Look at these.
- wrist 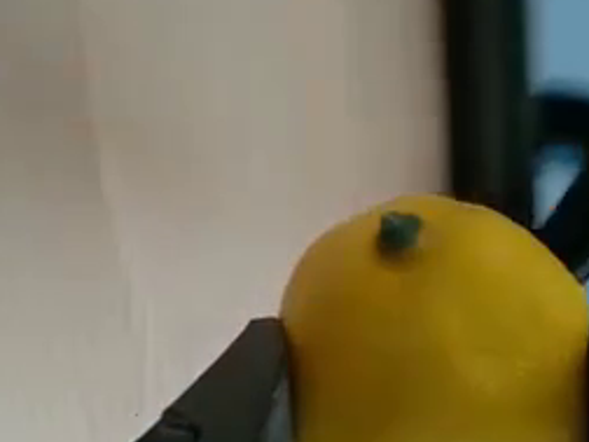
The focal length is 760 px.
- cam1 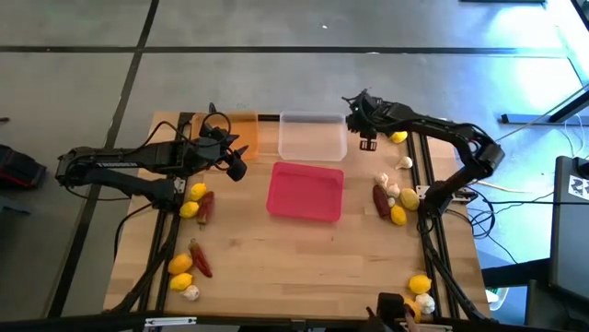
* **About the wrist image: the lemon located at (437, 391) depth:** 89mm
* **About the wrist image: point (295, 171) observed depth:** 208mm
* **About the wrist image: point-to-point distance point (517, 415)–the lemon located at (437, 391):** 10mm
